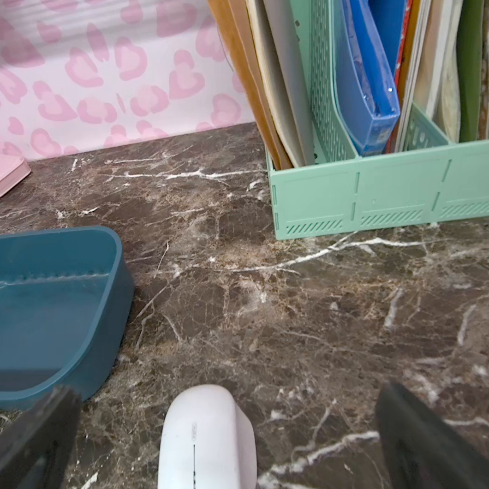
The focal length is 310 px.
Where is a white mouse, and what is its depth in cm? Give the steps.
Location: (209, 449)
Endpoints: (161, 443), (254, 443)
Span in pixels = 254 - 161 = 93 px
True span ≈ 6.8 cm
Distance = focal length × true span / span in pixels = 310 × 6.8 / 93 = 22.7 cm
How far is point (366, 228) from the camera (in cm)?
34.3
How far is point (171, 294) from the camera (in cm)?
34.0
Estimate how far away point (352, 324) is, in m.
0.280
